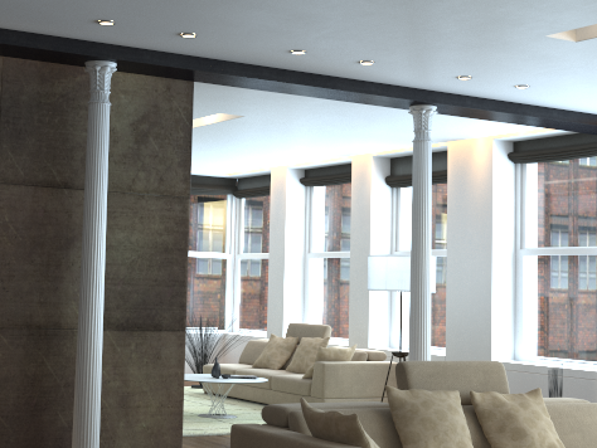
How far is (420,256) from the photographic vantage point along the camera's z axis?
9.33m

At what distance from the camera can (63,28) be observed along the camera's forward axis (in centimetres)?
717

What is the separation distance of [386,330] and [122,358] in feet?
20.3

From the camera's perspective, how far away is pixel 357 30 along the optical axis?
283 inches

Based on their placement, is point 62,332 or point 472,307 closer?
point 62,332

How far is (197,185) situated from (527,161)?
589 centimetres

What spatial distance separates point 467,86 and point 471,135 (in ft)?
9.19

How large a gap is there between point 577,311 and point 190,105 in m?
5.00

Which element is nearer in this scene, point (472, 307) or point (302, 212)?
point (472, 307)

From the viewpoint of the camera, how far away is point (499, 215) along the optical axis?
39.7 ft

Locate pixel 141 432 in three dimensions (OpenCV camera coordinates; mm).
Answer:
(-1146, 1524, 8147)

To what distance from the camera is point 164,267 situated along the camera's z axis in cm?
830

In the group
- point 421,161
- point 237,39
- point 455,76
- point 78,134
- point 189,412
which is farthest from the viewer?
point 189,412

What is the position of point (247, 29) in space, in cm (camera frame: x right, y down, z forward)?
(-33, -125, 717)

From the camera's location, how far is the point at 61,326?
781 centimetres

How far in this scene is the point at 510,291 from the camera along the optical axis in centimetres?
1215

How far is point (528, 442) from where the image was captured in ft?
21.4

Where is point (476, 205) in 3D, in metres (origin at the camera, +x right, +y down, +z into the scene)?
(1.89, -0.20, 12.25)

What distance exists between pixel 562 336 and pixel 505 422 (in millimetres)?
5249

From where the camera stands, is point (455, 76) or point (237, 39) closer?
point (237, 39)

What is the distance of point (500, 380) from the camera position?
6932 mm

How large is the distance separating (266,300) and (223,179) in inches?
78.5

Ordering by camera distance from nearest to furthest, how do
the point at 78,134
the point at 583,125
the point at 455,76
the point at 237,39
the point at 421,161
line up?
the point at 237,39, the point at 78,134, the point at 455,76, the point at 421,161, the point at 583,125
